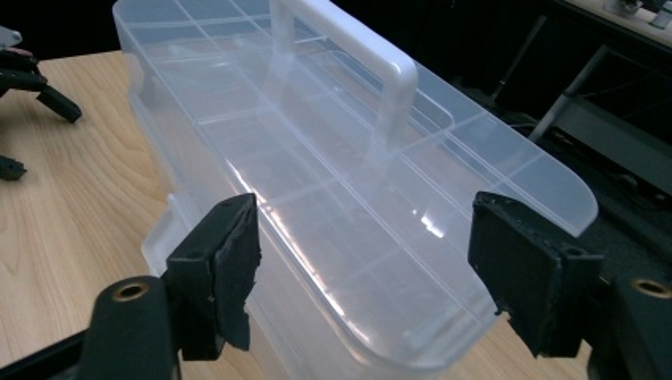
(1) What's the 3D distance the spot at pixel (658, 155) to the spot at pixel (403, 97)?
[A] 160.5 cm
[B] 106.1 cm
Solution: [A] 160.5 cm
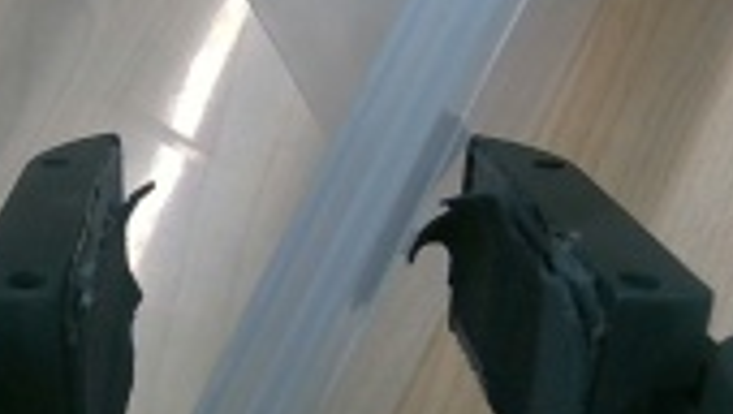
(2) What's the 3D distance the spot at pixel (230, 109) to the spot at pixel (49, 278)?
[A] 44.0 cm
[B] 21.0 cm
[C] 10.1 cm
Solution: [C] 10.1 cm
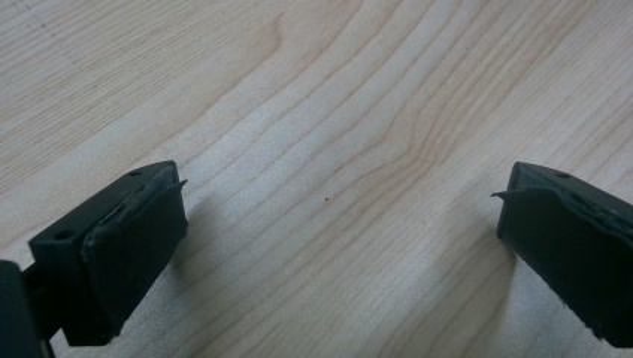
(3) What's the 3D distance the spot at pixel (158, 143) to the spot at pixel (544, 142)?
[A] 6.6 cm
[B] 12.8 cm
Solution: [B] 12.8 cm
